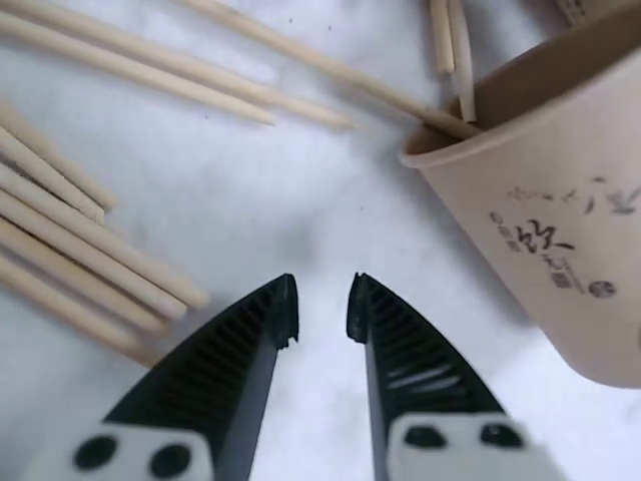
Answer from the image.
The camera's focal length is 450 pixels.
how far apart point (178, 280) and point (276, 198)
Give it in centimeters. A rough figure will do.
4 cm
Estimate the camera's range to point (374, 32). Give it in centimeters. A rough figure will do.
17 cm
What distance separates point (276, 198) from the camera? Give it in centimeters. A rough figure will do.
15 cm
